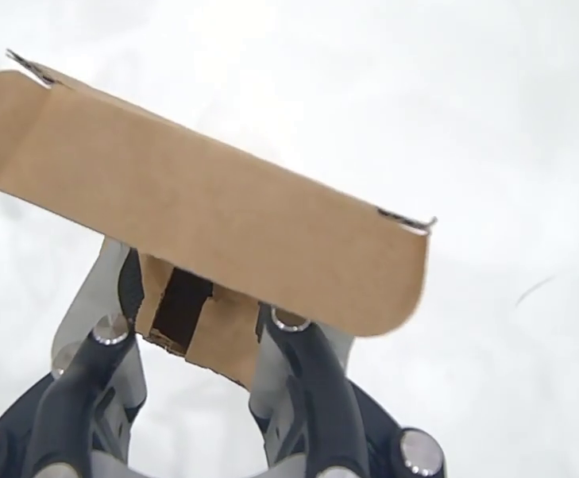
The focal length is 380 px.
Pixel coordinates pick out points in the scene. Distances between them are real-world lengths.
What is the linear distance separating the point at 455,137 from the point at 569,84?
64 mm

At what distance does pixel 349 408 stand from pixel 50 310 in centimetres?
23.1

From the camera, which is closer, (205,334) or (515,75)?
(205,334)

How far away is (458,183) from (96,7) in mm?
227

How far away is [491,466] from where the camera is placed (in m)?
0.256

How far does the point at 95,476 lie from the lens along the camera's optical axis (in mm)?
55

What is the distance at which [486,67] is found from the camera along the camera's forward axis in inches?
8.47

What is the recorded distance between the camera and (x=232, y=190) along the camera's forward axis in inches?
2.34

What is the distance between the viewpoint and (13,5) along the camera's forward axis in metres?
0.195

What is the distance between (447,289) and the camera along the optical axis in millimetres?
235

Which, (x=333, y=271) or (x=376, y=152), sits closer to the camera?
(x=333, y=271)

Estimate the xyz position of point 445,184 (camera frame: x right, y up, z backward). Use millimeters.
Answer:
(83, 29, -225)

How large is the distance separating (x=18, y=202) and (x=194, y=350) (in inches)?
6.62

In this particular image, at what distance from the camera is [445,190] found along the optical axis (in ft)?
0.740

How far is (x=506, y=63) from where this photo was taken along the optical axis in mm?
215

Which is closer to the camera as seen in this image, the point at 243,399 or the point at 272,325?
the point at 272,325

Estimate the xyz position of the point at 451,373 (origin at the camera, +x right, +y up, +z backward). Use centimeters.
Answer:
(9.3, -8.0, -24.4)
